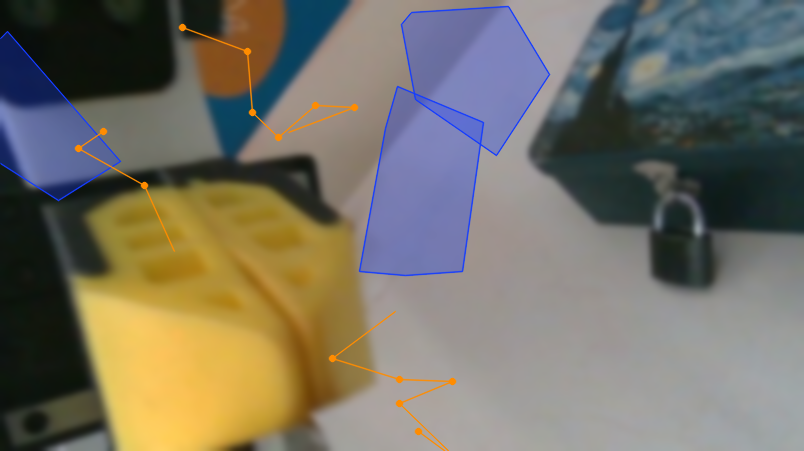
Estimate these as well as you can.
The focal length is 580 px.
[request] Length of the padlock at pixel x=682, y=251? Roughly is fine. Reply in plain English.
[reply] My estimate is 5 cm.
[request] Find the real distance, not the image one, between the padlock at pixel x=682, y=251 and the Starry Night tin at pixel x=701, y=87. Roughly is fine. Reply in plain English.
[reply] Straight line: 8 cm.
